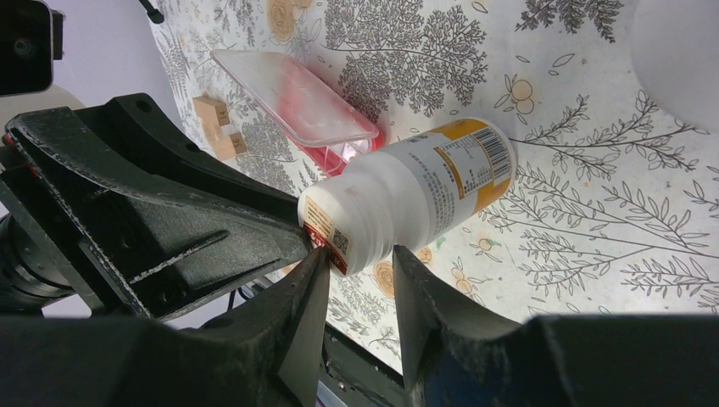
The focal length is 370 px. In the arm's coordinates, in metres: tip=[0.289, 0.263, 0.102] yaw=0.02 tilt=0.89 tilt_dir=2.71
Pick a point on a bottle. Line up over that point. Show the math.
Bottle: at (410, 188)
Going straight down, the gripper lands at: (360, 252)
Offset right in the image ≈ 0.002 m
Offset up in the image ≈ 0.021 m
Image right, in the arm's axes = (cos(yaw), sin(yaw)) = (cos(0.02), sin(0.02)) = (1.000, 0.020)
Image up, in the arm's axes = (-sin(yaw), cos(yaw)) = (-0.020, 1.000)
Move = offset right × image right + offset up × image up = 0.002 × (1.000, 0.020) + 0.021 × (-0.020, 1.000) = (0.002, 0.021) m
Goal = tip + move = (0.289, 0.263) + (0.002, 0.021) = (0.291, 0.284) m
Length of the move = √(0.002² + 0.021²) = 0.021 m
Lined up before moving (within 0.02 m)? 0.021 ≥ 0.02, so no
